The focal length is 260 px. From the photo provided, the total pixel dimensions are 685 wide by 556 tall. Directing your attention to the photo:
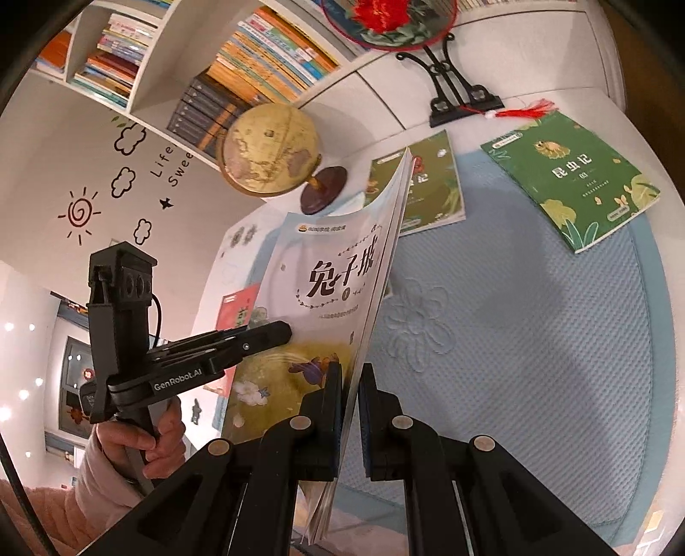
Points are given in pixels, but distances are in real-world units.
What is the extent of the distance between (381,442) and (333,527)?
0.971ft

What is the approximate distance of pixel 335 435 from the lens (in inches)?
2.94

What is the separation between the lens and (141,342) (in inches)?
6.28

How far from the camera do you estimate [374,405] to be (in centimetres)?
8.8

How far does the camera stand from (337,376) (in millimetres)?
107

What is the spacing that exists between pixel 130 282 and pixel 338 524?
339mm

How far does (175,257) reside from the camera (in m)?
1.51

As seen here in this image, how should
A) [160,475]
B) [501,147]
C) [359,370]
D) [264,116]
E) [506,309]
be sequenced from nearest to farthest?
1. [359,370]
2. [160,475]
3. [506,309]
4. [501,147]
5. [264,116]

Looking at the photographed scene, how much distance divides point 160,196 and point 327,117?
1590 mm

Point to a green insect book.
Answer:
(574, 175)

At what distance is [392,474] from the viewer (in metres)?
0.07

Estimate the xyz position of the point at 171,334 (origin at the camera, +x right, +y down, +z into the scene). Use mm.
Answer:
(-1153, 212, 1474)

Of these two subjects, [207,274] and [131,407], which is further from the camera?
[207,274]

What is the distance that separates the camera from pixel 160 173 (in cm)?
137.7

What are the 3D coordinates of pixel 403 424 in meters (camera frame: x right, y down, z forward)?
(0.018, 0.038, 0.075)

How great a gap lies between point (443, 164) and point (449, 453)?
396 mm

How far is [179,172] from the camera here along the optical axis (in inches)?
58.84

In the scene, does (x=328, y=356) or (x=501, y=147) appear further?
(x=501, y=147)
